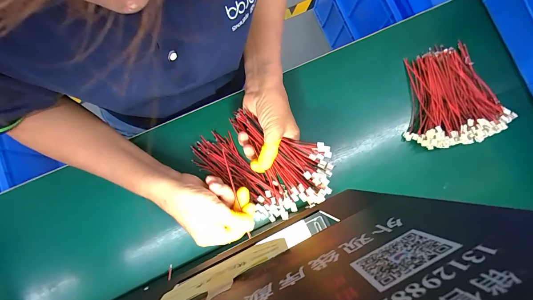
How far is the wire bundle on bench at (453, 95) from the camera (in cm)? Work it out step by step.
Edges: (411, 116), (518, 116)
Real size ≈ 15.7 cm
Size in the image = 518 − 411 = 107 px
Focal length ≈ 280 px
Depth = focal length × real size ÷ size in the image = 280 × 15.7 ÷ 107 = 41.1 cm
